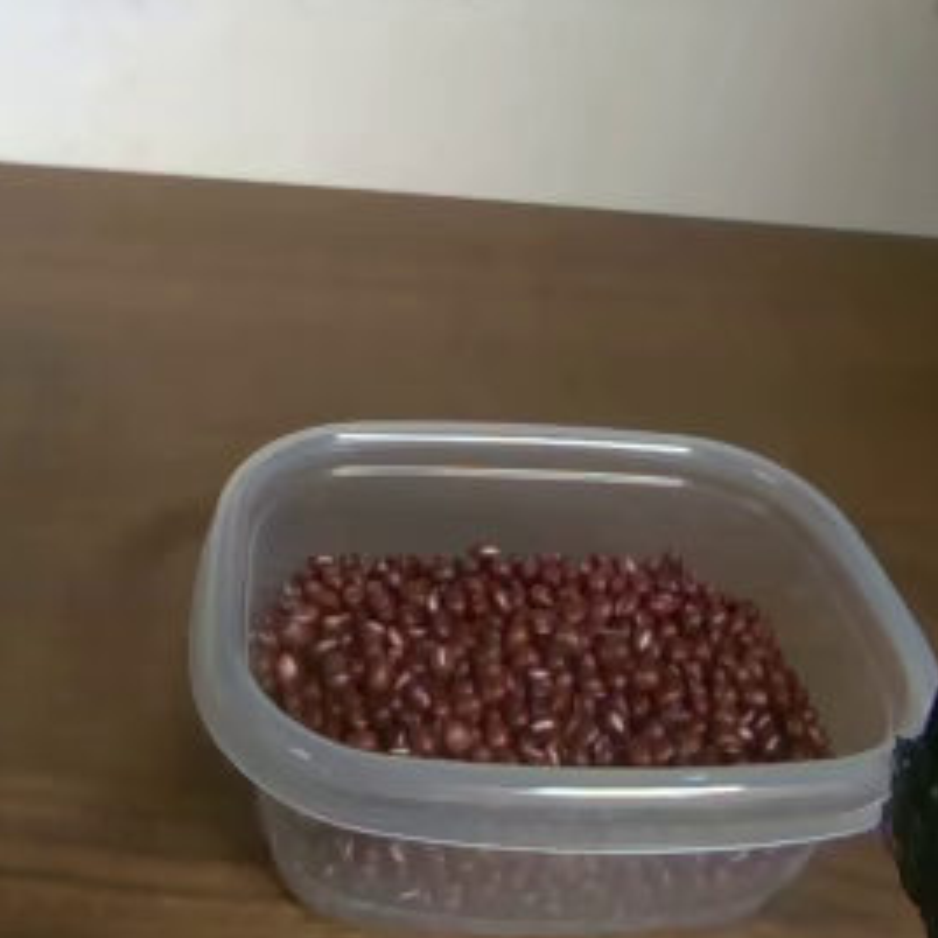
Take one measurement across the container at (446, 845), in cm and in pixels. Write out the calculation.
Real size ≈ 15.7 cm
Edge pixels: (194, 679), (936, 679)
Size in pixels = 936 − 194 = 742 px
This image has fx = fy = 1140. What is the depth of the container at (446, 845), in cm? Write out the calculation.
Distance = focal length × real size / size in pixels = 1140 × 15.7 / 742 = 24.1 cm
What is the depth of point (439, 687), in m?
0.262
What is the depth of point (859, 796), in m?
0.215
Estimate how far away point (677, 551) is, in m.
0.306
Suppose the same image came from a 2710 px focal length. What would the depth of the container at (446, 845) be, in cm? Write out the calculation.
Distance = focal length × real size / size in pixels = 2710 × 15.7 / 742 = 57.3 cm
